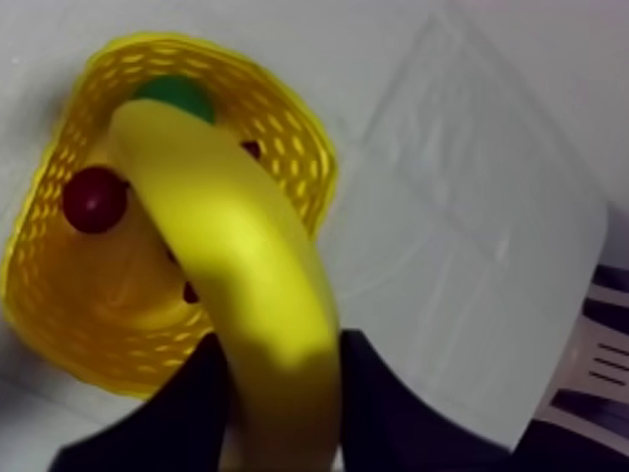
From the lens, the small red fruit seen at x=96, y=198 is about 30 centimetres away.
Seen from the camera, the yellow basket seen at x=34, y=256 lies at a depth of 29 centimetres.
Measured from the camera, the banana seen at x=230, y=240 is 10 centimetres away.
The surface at x=430, y=49 lies at roughly 46 centimetres from the camera.
Of the surface at x=54, y=424 and the surface at x=23, y=270, the more remote from the camera is the surface at x=54, y=424.
From the lens, the surface at x=623, y=360 is about 103 centimetres away.
Ranking the surface at x=357, y=156 and the surface at x=550, y=403 by depth, the farther comes out as the surface at x=550, y=403.
Along the camera's viewing axis, the surface at x=83, y=187 is 30 centimetres out.
